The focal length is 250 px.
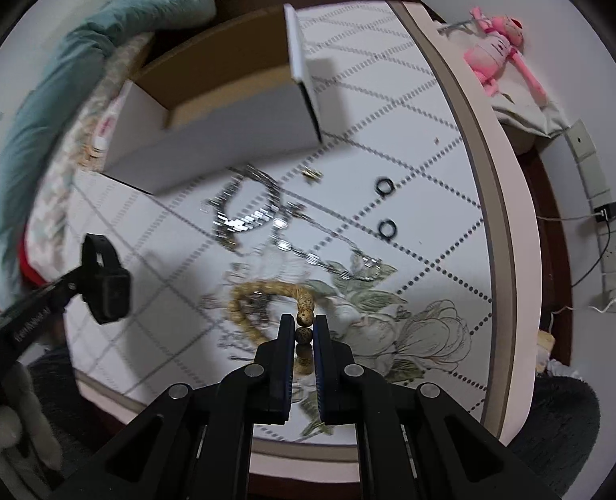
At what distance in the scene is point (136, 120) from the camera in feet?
0.589

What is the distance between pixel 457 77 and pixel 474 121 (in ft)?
0.190

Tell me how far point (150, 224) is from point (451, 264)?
10.24 inches

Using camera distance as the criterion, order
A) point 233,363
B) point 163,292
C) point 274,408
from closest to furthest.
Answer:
1. point 274,408
2. point 233,363
3. point 163,292

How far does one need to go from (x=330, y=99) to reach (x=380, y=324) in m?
0.182

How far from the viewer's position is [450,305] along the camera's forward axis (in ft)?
0.471

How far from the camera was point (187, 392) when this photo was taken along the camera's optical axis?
58 mm

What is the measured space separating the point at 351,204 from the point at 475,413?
0.188 meters

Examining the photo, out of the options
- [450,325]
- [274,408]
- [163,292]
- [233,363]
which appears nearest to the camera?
[274,408]

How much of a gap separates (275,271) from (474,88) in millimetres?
250

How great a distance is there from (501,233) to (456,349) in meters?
0.090

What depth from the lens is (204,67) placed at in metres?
0.182

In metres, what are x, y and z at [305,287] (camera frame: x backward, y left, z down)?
(-0.166, 0.001, 0.025)

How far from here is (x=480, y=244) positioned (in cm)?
14.4

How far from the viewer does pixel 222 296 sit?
178 millimetres

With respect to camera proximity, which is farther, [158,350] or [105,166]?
[158,350]

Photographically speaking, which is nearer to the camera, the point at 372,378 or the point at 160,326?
the point at 372,378

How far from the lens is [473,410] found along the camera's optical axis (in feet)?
0.410

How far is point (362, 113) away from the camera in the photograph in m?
0.176

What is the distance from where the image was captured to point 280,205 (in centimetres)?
17.9

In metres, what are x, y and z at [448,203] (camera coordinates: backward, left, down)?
(-0.153, -0.099, -0.034)

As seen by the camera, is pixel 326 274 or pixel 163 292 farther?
pixel 163 292

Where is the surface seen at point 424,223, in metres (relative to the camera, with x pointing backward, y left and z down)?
(-0.155, -0.080, -0.019)
